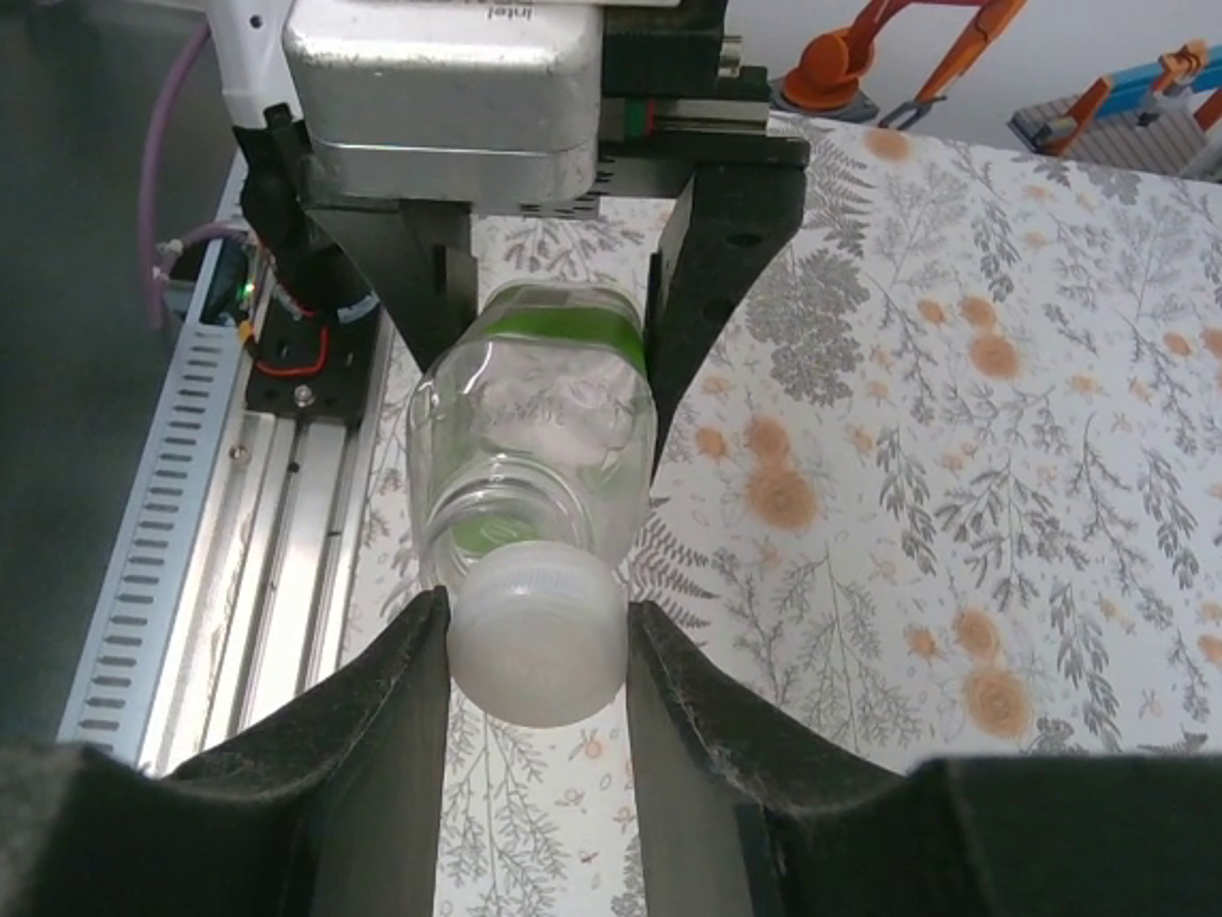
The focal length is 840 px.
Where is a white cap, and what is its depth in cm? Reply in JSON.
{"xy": [539, 614], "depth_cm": 14.0}
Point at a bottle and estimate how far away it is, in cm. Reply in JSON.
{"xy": [535, 415], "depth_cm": 17.9}
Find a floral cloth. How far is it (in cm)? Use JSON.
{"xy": [938, 524], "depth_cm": 53.9}
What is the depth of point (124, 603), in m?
0.45
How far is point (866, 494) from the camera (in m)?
0.54
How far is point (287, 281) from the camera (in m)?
0.50
